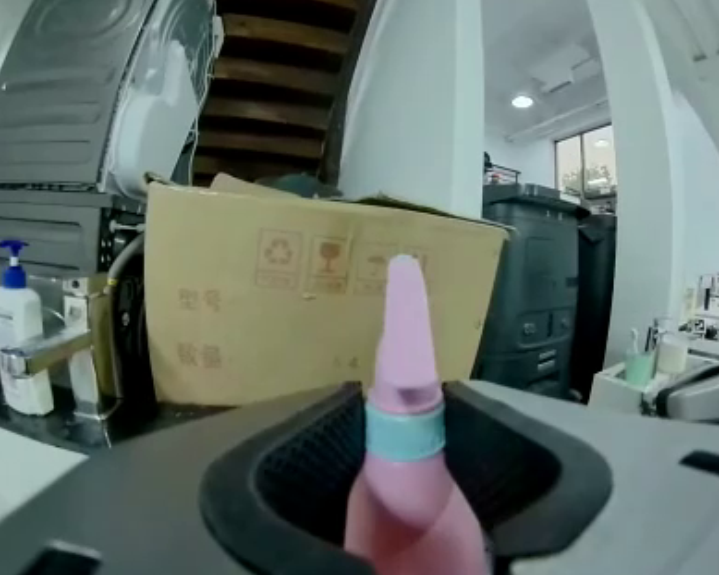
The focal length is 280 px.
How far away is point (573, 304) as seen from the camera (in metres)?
0.933

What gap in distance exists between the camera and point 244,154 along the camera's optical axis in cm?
210.5

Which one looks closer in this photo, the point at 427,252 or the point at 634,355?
the point at 427,252

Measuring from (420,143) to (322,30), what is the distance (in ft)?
4.191

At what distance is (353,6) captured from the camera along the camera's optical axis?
44.22 inches

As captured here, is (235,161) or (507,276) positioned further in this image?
(235,161)

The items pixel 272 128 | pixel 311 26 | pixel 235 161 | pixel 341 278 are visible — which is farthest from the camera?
pixel 235 161

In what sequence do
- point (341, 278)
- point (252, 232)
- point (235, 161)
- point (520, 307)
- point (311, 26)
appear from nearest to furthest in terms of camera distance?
1. point (252, 232)
2. point (341, 278)
3. point (520, 307)
4. point (311, 26)
5. point (235, 161)

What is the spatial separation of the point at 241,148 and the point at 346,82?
0.987 meters

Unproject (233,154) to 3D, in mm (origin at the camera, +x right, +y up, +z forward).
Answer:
(-1073, 1069, 2106)

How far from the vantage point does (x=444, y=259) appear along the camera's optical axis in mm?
386

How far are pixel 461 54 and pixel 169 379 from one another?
96.8cm

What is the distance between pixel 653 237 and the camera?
0.711m

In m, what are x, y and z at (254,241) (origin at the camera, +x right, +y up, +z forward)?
(-0.126, 0.053, 0.325)

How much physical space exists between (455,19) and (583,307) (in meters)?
1.385

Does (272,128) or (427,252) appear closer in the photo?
(427,252)

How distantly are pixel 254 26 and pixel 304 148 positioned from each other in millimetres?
1002

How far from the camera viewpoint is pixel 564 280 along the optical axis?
899 millimetres

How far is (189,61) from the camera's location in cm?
69.5

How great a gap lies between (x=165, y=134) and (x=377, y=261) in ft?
2.436

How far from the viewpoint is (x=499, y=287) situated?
0.879 meters

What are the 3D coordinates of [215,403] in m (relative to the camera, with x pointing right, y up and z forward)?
(-0.202, -0.163, 0.368)

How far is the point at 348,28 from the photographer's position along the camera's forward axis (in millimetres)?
1302
